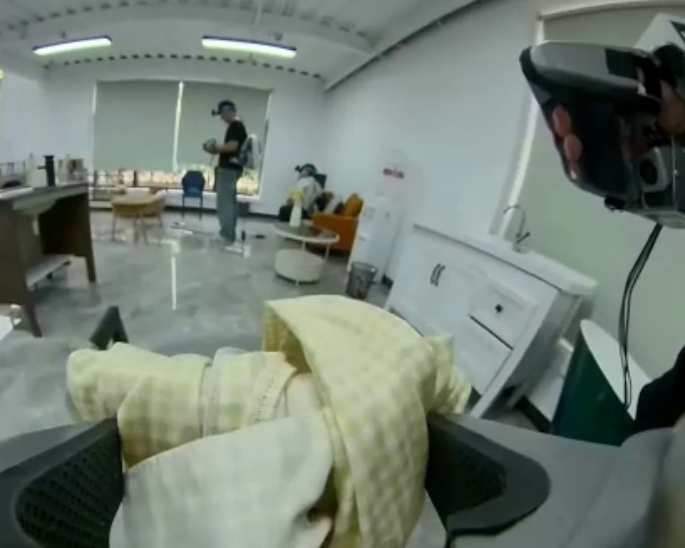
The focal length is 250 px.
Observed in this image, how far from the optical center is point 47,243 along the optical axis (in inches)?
40.73

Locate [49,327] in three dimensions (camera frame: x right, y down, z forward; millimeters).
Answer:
(-1555, 262, 773)

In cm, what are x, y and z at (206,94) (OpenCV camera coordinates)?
(-222.7, -333.3, 365.7)

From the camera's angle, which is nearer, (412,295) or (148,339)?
(148,339)

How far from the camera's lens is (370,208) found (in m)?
2.546

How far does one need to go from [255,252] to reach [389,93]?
2532mm

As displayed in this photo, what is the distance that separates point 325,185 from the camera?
180.75 inches

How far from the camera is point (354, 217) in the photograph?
328.2cm

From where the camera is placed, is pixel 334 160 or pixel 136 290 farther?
pixel 334 160

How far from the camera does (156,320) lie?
1.178m

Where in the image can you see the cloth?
[270, 439]

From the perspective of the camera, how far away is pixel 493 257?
3.911ft

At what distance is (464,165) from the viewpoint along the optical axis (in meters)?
1.927

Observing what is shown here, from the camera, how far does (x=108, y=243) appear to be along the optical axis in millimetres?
2013

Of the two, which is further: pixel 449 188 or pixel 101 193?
pixel 101 193

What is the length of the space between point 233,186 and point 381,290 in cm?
201.2

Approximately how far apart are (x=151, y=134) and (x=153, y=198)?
7.431 ft

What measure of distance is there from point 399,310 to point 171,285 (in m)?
1.663
